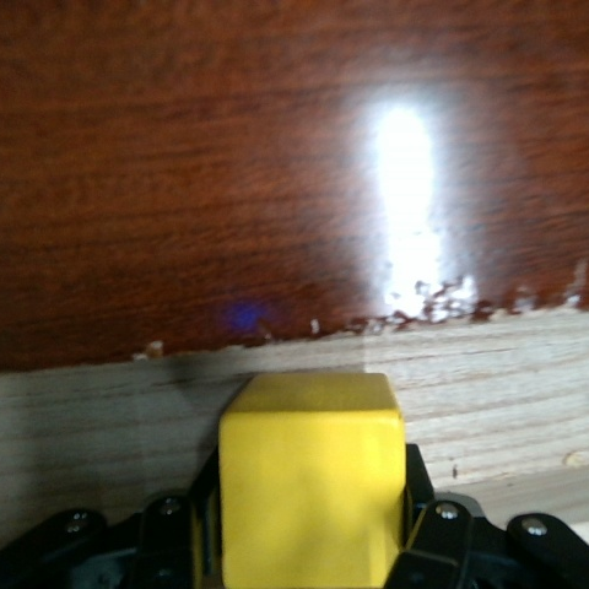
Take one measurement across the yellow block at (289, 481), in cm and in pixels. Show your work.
True size ≈ 5.2 cm
Endpoints: (220, 481), (404, 481)
Size in the image = 404 - 220 = 184 px
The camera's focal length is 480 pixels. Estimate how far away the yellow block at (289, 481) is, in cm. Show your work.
Depth = focal length · true size / size in the image = 480 · 5.2 / 184 = 13.6 cm
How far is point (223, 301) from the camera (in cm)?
9.2
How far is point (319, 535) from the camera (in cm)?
13.3
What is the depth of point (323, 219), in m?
0.095
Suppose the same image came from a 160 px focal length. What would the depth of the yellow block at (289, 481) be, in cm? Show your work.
Depth = focal length · true size / size in the image = 160 · 5.2 / 184 = 4.5 cm
